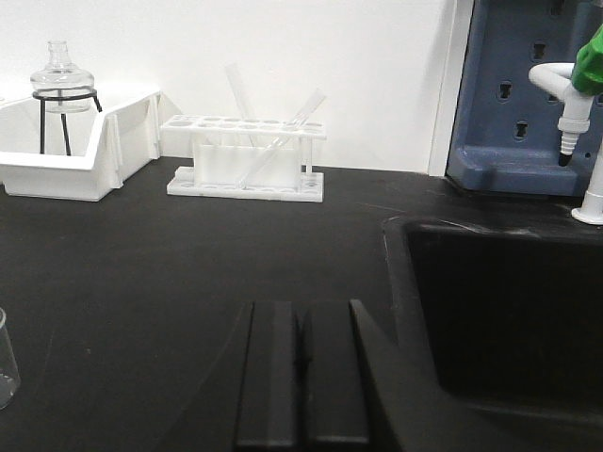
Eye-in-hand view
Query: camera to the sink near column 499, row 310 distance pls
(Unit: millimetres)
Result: 610 mm.
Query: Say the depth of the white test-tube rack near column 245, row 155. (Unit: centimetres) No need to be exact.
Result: Close to 65 cm.
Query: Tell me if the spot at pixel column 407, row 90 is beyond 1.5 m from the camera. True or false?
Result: false
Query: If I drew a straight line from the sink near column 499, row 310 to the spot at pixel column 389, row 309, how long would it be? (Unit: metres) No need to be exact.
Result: They're about 0.26 m apart.
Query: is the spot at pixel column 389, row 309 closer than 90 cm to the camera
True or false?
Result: true
